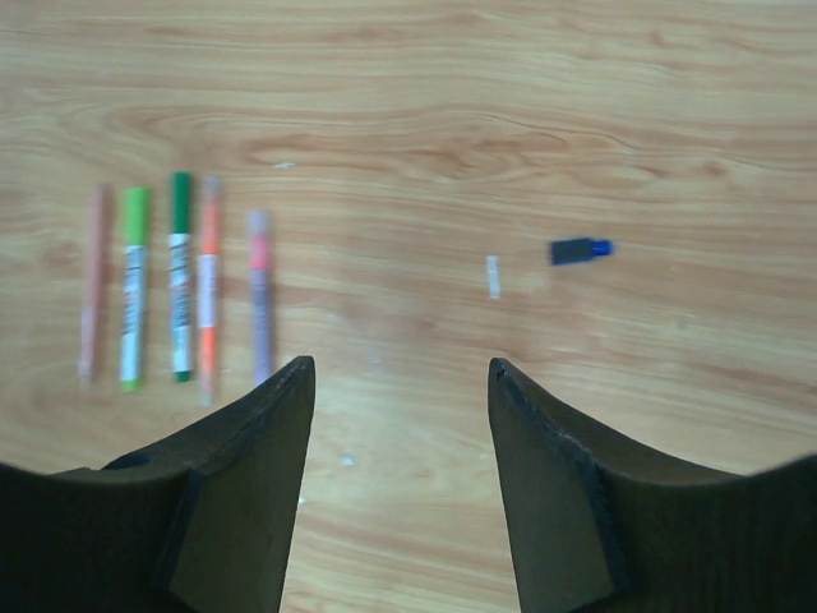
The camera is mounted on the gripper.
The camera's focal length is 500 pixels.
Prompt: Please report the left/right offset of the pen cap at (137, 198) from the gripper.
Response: That's 17.9 centimetres to the left.

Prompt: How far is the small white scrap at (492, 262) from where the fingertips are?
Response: It's 16.6 centimetres.

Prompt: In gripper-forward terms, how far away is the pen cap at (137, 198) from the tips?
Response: 19.4 centimetres or so.

